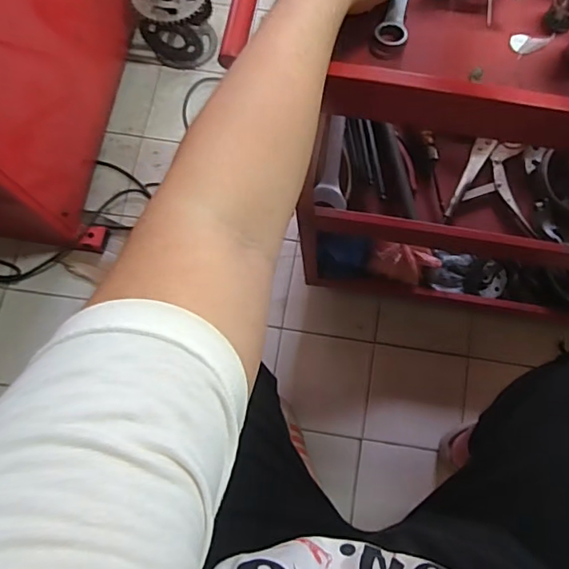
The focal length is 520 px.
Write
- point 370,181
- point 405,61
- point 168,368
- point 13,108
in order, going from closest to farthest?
point 168,368
point 405,61
point 370,181
point 13,108

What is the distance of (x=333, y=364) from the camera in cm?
108.3

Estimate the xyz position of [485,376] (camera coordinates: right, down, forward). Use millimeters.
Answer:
(432, 198, 1065)

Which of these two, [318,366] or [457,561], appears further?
[318,366]

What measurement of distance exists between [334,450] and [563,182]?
0.652 metres

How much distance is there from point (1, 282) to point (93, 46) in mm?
591

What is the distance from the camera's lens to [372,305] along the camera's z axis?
3.643 feet

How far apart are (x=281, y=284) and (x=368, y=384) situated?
28.5 centimetres

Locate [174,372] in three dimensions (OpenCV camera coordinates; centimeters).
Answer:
(-4.8, 4.0, 23.6)

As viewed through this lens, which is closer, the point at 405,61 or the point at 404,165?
the point at 405,61

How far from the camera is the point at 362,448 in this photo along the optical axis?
3.415ft

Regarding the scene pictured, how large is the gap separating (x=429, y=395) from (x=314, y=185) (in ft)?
1.805

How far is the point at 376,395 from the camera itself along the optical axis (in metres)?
1.074

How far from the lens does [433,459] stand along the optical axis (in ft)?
3.358

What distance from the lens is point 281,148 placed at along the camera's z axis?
32.7 centimetres

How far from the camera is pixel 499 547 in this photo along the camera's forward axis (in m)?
0.409

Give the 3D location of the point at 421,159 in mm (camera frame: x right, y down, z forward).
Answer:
(213, -192, 787)

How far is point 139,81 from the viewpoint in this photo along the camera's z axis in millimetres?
1355

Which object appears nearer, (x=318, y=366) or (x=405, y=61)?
(x=405, y=61)

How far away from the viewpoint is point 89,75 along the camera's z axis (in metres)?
1.314

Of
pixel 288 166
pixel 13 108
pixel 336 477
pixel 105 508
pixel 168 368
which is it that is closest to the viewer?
pixel 105 508

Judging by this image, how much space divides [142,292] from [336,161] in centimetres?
57.3

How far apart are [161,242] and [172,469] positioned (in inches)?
4.67
